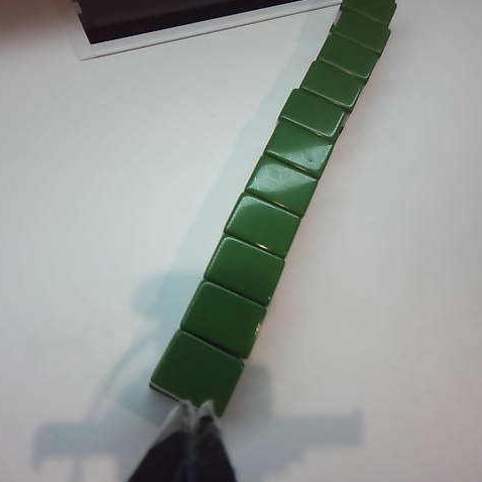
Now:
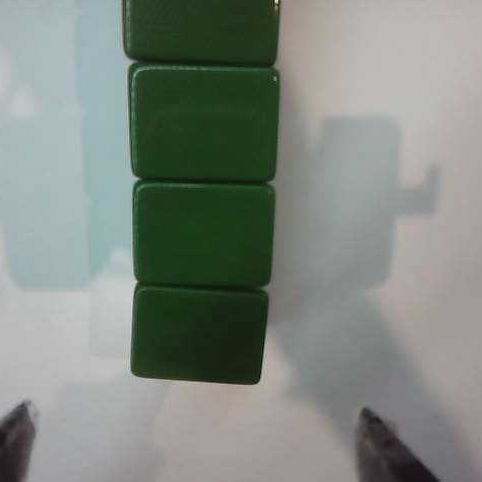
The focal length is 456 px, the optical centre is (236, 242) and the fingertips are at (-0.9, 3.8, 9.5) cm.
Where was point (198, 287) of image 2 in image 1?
[209, 343]
